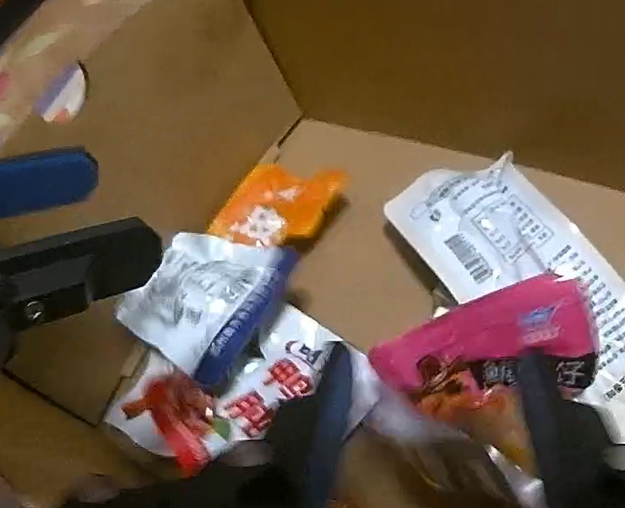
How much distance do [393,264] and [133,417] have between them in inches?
5.63

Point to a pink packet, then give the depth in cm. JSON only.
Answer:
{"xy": [492, 340], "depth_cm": 16.6}

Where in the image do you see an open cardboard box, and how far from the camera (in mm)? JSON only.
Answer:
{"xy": [534, 26], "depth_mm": 192}

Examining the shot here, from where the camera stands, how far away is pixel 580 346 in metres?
0.158

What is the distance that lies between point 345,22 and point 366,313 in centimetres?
14.6

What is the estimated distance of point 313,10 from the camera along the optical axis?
9.96 inches

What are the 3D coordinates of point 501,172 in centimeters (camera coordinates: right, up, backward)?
(8.7, 3.8, -22.9)

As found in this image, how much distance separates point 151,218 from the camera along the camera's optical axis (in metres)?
0.257

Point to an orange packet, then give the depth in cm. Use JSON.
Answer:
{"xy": [279, 214], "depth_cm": 26.7}

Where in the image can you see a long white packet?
(534, 264)

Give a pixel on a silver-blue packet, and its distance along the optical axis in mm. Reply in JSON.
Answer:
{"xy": [214, 298], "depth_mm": 220}

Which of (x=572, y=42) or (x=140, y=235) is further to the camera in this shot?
(x=572, y=42)

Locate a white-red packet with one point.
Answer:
[273, 390]

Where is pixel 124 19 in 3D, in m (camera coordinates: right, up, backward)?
(-0.095, 0.107, -0.220)

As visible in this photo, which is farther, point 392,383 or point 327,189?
point 327,189

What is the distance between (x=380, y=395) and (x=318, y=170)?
149mm

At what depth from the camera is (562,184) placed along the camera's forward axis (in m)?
0.247

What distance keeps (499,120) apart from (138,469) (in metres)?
0.246

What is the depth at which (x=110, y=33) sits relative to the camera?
8.51 inches

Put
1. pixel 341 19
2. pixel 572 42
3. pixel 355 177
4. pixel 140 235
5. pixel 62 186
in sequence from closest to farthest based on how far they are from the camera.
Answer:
pixel 140 235 → pixel 62 186 → pixel 572 42 → pixel 341 19 → pixel 355 177

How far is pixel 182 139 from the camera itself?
0.261m

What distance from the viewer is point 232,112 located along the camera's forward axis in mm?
282

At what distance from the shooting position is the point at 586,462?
69mm
